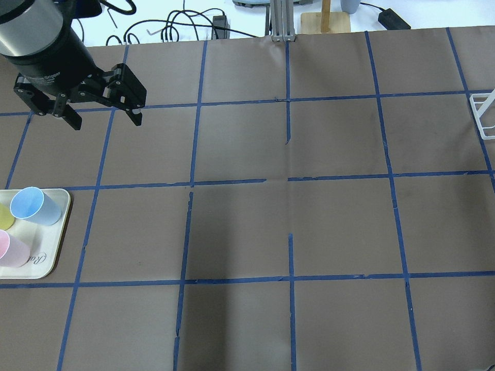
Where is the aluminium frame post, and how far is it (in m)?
(282, 11), 0.972 m
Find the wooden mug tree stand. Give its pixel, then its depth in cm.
(325, 21), 114.2 cm
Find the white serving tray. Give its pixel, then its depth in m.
(44, 243), 0.841 m
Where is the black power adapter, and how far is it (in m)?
(389, 18), 1.164 m
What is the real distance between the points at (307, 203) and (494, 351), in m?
0.481
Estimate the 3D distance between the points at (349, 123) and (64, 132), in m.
0.774
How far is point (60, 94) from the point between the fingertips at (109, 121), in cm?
9.4
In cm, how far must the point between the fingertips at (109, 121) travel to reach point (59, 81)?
13.6
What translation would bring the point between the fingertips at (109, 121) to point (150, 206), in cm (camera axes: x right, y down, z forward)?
-6.0, 14.8, 33.6
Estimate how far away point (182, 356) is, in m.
0.733
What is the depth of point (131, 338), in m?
0.751
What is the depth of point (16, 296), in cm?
80.0
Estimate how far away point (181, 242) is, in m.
0.831
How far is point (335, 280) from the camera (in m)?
0.776
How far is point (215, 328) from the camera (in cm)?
75.0
